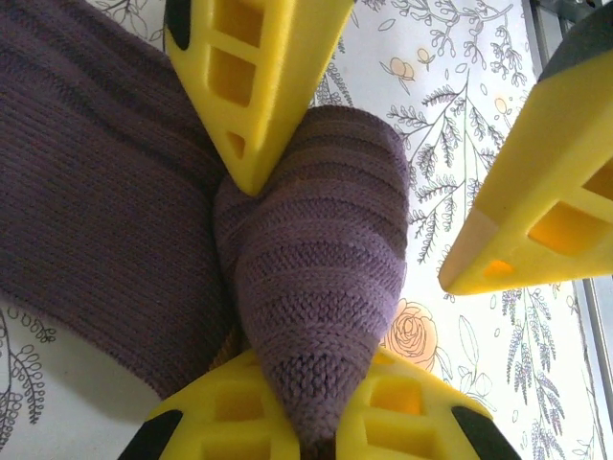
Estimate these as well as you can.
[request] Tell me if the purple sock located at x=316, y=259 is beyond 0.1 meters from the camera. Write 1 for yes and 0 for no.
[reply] 0
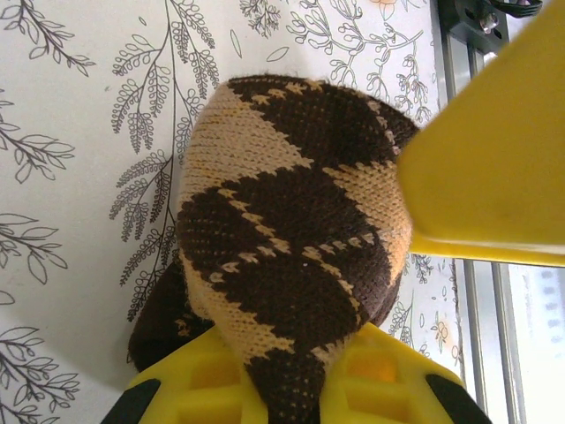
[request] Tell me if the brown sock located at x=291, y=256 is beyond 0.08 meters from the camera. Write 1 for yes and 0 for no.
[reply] 0
